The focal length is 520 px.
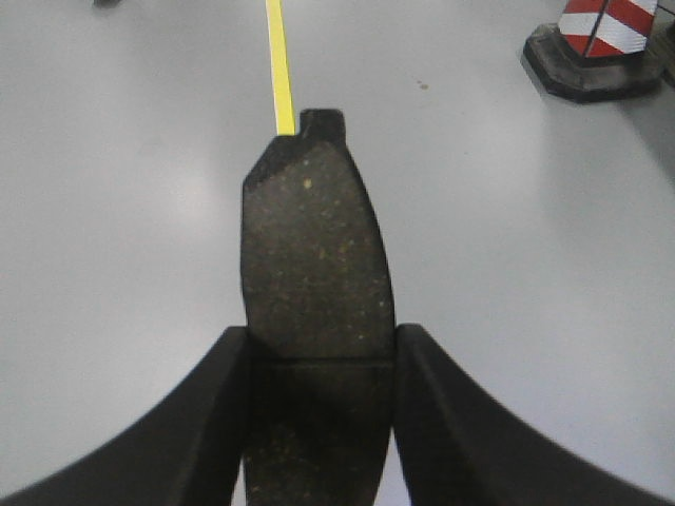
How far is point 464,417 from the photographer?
0.266 feet

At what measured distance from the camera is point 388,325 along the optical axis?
0.364ft

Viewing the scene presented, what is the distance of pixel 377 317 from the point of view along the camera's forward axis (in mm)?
111

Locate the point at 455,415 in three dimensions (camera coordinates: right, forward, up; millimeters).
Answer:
(21, 82, -29)

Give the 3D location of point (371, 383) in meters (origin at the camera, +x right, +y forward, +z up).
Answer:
(0.010, 0.111, -0.033)

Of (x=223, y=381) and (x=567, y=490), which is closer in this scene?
(x=567, y=490)

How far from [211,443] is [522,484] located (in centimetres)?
4.4

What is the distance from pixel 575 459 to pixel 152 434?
0.193 ft

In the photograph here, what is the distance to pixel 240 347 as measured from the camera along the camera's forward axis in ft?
0.340

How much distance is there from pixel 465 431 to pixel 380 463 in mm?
46

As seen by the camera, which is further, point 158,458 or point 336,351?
point 336,351

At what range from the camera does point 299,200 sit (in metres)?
0.115

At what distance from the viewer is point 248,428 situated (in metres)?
0.108

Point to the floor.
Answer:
(527, 264)

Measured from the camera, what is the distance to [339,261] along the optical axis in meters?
0.112

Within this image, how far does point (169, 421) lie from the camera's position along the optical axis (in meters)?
0.078
